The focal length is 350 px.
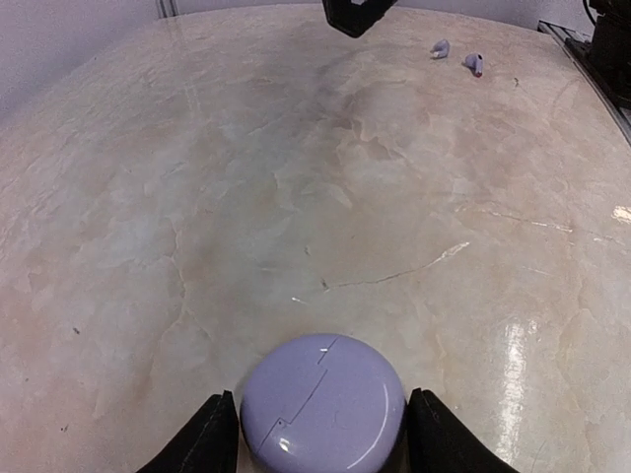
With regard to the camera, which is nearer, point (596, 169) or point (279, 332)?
point (279, 332)

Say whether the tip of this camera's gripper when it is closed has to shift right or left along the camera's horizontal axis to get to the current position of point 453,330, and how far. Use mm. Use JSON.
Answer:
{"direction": "right", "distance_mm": 49}

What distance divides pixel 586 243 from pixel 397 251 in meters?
0.100

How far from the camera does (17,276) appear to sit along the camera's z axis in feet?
0.497

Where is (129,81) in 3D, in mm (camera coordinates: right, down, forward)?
(-207, -173, 321)

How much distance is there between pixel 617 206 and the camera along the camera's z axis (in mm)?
151

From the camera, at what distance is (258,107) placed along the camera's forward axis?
23.7cm

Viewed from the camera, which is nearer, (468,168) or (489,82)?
(468,168)

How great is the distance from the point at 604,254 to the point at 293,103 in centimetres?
21.7

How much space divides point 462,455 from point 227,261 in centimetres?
11.8

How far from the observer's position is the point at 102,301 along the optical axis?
13.8 cm

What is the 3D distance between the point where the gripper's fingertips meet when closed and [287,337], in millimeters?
34

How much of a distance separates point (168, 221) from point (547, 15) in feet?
2.112

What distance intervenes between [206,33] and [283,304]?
1.415ft

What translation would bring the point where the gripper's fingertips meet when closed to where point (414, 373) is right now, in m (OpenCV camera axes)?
(0.032, -0.004, 0.016)

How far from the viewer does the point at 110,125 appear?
0.253m

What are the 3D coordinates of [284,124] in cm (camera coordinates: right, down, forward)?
(-2.1, -7.3, 21.7)

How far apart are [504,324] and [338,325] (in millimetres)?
64

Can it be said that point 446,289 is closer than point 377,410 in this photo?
No

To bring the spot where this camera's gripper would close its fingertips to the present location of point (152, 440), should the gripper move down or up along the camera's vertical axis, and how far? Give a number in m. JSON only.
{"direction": "down", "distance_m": 0.021}

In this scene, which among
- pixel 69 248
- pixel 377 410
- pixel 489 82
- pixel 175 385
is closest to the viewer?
pixel 377 410

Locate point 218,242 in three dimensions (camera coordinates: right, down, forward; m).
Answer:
(-0.045, 0.003, 0.156)

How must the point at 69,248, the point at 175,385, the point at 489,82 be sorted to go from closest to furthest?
the point at 175,385 → the point at 69,248 → the point at 489,82

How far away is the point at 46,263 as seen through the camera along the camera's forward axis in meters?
0.156

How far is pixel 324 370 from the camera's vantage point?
9.4cm

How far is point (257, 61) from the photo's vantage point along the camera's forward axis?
0.301 metres

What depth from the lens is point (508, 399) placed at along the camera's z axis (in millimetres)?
99
